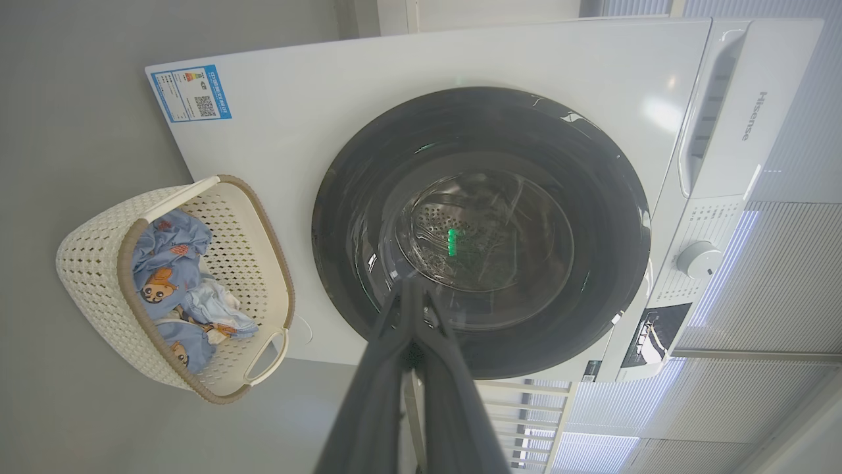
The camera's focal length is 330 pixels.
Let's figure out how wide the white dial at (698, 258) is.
Approximately 53 millimeters.

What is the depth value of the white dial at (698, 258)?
Approximately 430 millimeters.

